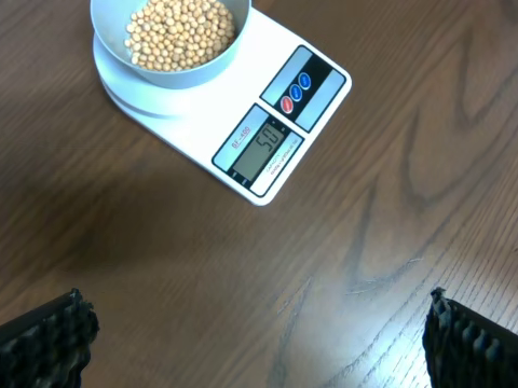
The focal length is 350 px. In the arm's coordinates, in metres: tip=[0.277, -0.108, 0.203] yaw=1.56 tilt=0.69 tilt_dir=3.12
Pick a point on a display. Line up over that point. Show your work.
Display: pixel (261, 149)
Where the gripper would land: (258, 291)
Gap right in the image: about 0.002 m
Gap up in the image: about 0.120 m
Image right, in the arm's axes = (cos(yaw), sin(yaw)) = (cos(1.56), sin(1.56)) = (0.011, 1.000)
Image up, in the arm's axes = (-sin(yaw), cos(yaw)) = (-1.000, 0.011)
Move = gap right * image right + gap up * image up = 0.002 * (0.011, 1.000) + 0.120 * (-1.000, 0.011) = (-0.120, 0.003) m
Target = tip + move = (0.277, -0.108) + (-0.120, 0.003) = (0.157, -0.105) m
Distance to move = sqrt((-0.120)^2 + 0.003^2) = 0.120 m
Lined up before moving (within 0.02 m)? 0.120 >= 0.02, so no
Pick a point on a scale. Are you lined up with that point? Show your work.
Scale: pixel (244, 122)
Where the gripper would land: (258, 291)
Gap right in the image: about -0.015 m
Gap up in the image: about 0.143 m
Image right, in the arm's axes = (cos(yaw), sin(yaw)) = (cos(1.56), sin(1.56)) = (0.011, 1.000)
Image up, in the arm's axes = (-sin(yaw), cos(yaw)) = (-1.000, 0.011)
Move = gap right * image right + gap up * image up = -0.015 * (0.011, 1.000) + 0.143 * (-1.000, 0.011) = (-0.143, -0.013) m
Target = tip + move = (0.277, -0.108) + (-0.143, -0.013) = (0.134, -0.121) m
Distance to move = sqrt((-0.143)^2 + (-0.013)^2) = 0.144 m
Lined up (within 0.02 m)? 0.144 >= 0.02, so no
